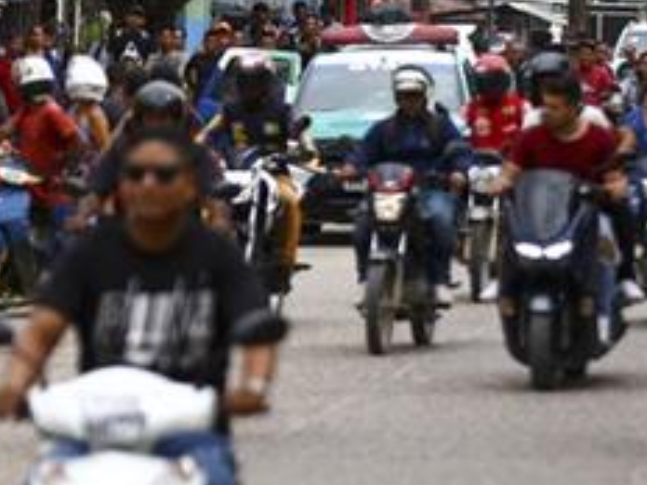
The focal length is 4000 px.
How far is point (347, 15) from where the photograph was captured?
78.5 metres

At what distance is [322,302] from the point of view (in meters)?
25.9

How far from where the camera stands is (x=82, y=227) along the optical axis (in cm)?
1959

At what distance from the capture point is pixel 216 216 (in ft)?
62.3

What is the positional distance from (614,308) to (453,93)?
1321cm

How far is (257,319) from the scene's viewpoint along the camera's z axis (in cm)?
904

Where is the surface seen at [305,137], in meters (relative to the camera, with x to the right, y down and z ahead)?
(-0.10, -0.60, 23.06)

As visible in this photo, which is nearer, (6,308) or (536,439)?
(536,439)

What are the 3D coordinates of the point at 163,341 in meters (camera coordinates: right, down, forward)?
(-0.37, 0.23, 9.31)

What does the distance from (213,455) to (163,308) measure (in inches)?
22.5

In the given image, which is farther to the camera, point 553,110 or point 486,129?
point 486,129

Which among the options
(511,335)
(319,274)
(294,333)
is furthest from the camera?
(319,274)

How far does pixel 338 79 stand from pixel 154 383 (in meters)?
25.1

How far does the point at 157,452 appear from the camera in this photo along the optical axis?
871 cm

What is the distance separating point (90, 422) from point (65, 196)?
14.8 meters

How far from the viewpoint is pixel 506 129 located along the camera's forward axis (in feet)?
83.3

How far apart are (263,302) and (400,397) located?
9.59 m

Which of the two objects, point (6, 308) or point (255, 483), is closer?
point (255, 483)

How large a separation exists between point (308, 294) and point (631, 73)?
13.5 meters

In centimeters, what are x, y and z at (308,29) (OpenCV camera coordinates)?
(-17, -233, 4368)

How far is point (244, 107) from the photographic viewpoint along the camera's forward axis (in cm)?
2341

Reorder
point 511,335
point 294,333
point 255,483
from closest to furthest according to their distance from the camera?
point 255,483, point 511,335, point 294,333

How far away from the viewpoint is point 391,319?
21437 millimetres
